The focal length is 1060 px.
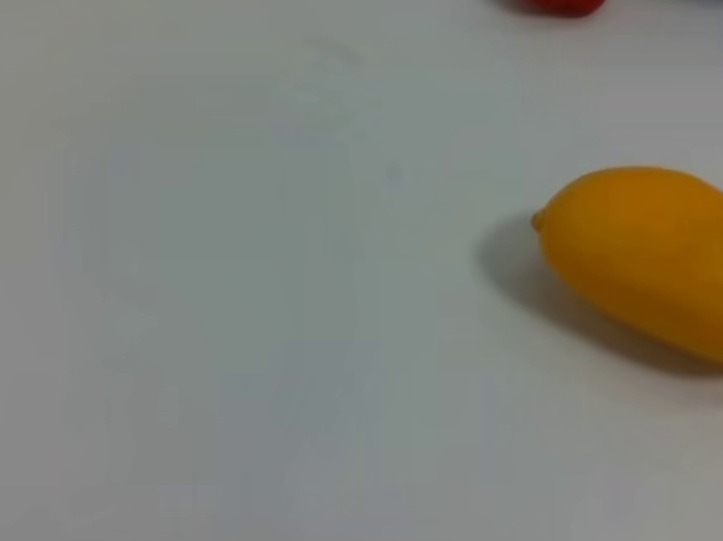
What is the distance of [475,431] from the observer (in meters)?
0.40

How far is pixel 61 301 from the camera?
0.44 m

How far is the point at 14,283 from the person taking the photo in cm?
44.4

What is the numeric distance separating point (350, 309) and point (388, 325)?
0.058 feet

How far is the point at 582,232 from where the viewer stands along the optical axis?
38.6 cm

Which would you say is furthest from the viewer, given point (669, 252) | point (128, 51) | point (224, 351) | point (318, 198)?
point (128, 51)

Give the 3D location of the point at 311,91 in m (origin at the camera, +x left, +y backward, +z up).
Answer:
(0.025, -0.522, 0.089)

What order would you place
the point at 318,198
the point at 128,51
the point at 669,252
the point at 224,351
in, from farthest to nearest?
the point at 128,51, the point at 318,198, the point at 224,351, the point at 669,252

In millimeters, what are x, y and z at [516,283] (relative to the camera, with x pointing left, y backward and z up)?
(-65, -441, -5)

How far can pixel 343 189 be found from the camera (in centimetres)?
47.8

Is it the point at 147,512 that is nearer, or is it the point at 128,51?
the point at 147,512

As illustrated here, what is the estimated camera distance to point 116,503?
379 millimetres

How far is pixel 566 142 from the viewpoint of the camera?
498mm

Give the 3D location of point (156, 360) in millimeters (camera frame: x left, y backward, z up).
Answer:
(80, -419, -35)

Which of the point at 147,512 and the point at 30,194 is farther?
the point at 30,194

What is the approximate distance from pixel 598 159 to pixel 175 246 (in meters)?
0.20

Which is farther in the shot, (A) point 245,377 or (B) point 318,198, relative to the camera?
(B) point 318,198

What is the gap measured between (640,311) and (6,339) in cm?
24.6

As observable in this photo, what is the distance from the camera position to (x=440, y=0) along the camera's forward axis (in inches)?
22.45

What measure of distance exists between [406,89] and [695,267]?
203 millimetres

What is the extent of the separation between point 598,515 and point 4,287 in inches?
9.95

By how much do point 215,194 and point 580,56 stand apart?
20.3 cm

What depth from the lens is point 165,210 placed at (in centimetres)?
47.1
